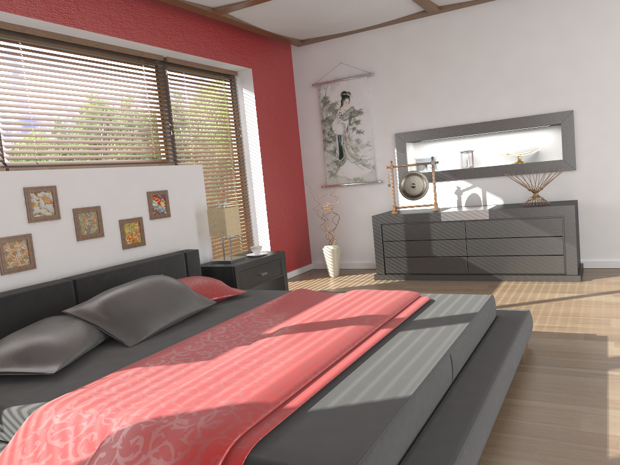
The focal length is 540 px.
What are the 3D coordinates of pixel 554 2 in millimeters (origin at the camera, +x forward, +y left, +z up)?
(4545, -2073, 1950)

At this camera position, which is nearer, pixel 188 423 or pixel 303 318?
pixel 188 423

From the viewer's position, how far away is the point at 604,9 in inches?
173

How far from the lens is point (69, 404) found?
5.82 feet

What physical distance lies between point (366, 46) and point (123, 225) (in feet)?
10.3

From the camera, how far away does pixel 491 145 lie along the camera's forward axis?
17.0 feet

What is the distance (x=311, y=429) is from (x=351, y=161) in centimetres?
434

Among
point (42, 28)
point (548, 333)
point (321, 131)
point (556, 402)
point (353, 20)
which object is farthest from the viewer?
point (321, 131)

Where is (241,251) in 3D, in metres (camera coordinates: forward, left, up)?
(5.30, 0.67, -0.19)

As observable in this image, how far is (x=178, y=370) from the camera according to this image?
202cm

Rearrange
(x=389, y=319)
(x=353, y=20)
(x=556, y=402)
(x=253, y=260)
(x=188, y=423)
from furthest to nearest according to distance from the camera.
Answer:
(x=353, y=20) > (x=253, y=260) > (x=389, y=319) > (x=556, y=402) > (x=188, y=423)

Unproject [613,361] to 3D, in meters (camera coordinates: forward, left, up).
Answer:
(2.56, -1.45, -0.62)

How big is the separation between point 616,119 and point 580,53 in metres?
0.63

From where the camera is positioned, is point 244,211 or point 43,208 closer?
point 43,208

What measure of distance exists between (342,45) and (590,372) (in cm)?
410

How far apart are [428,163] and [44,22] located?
10.6ft

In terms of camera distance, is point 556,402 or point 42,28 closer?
point 556,402

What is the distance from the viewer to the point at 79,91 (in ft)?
12.0

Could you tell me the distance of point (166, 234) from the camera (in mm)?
3935

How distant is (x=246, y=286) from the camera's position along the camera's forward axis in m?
4.04

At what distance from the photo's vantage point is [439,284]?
181 inches

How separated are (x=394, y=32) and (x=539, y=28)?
1.32 meters

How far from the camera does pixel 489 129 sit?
16.1ft
